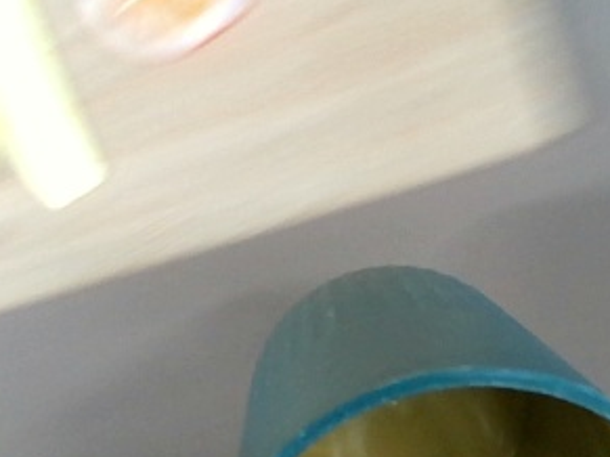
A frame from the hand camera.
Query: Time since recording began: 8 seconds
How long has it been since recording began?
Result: 8 seconds
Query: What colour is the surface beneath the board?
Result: The surface is grey.
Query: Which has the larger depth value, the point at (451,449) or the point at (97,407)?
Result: The point at (97,407).
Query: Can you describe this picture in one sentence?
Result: A blue, rounded, hollow object with a yellowish inside is at the bottom on a grey surface, with a blurry pale wooden board above it holding a light yellow item and part of a clear or whitish round item.
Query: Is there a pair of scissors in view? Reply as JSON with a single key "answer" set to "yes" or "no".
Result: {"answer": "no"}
